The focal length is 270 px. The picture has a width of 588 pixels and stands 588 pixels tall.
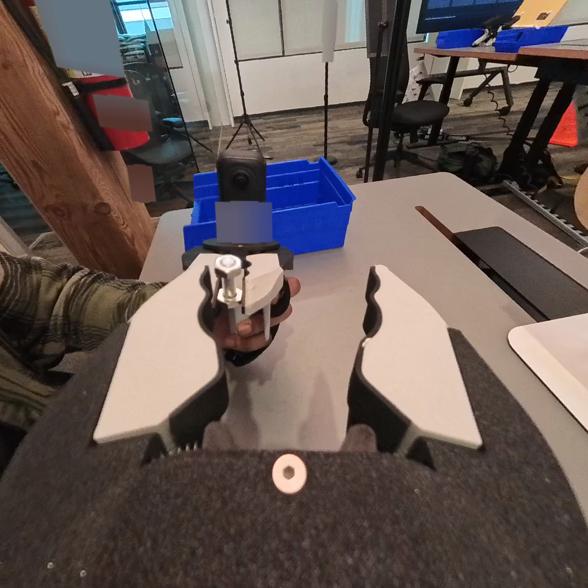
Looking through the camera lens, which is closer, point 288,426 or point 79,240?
point 288,426

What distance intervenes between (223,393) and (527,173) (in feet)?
8.926

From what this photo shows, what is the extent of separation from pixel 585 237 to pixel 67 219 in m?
2.505

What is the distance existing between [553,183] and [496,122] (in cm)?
195.0

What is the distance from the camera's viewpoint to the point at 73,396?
0.066 metres

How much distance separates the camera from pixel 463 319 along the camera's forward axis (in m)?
0.388

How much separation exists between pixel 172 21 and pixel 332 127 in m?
2.444

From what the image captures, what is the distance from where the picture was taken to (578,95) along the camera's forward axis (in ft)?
6.034

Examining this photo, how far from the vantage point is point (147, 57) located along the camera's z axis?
278.9 centimetres

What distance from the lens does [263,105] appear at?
14.254 feet

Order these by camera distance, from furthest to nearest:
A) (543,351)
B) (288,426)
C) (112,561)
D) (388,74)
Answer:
1. (388,74)
2. (543,351)
3. (288,426)
4. (112,561)

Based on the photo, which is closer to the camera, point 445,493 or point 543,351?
point 445,493

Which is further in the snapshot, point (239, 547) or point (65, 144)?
point (65, 144)

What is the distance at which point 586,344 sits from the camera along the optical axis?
1.132ft

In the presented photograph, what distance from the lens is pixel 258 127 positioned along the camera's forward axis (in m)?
4.036

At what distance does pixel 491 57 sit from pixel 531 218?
3.549 feet

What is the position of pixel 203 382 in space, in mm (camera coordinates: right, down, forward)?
(-23, 22, 70)

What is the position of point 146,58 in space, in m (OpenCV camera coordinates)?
(-1.565, -2.478, 2.770)

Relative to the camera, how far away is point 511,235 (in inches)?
20.41

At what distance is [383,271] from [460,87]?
19.808ft

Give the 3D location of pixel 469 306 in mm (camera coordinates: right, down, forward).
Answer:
(254, 17, 404)

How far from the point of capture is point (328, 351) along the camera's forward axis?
365mm

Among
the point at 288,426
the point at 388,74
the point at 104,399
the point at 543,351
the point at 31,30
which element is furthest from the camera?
the point at 388,74
